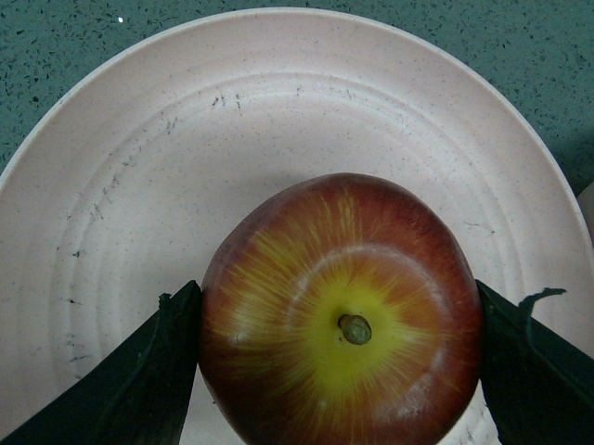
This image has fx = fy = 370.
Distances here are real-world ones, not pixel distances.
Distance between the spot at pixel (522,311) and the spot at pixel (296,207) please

Roughly 5.8 centimetres

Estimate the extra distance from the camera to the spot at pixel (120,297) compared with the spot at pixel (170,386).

Roughly 6.6 centimetres

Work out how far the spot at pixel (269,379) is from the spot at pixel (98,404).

Roughly 3.2 centimetres

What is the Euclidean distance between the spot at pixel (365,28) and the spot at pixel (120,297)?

Roughly 14.6 centimetres

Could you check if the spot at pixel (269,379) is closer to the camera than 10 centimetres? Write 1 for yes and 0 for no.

1

